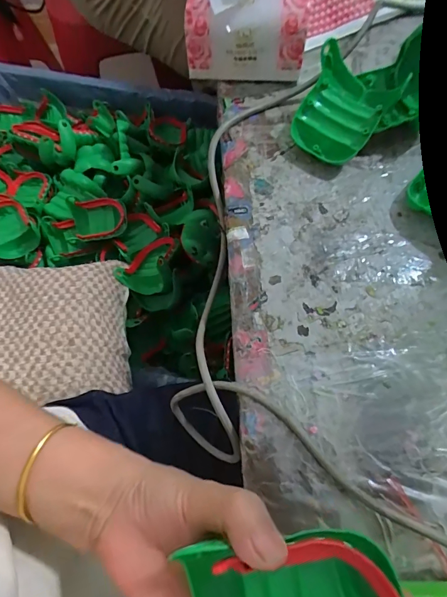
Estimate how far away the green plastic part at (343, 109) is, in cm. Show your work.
Edge pixels: (337, 41), (294, 143)
Actual span ≈ 11.3 cm
Span in pixels = √((337 - 294)² + (143 - 41)²) = 111 px
Focal length ≈ 380 px
Depth = focal length · actual span / span in pixels = 380 · 11.3 / 111 = 38.7 cm
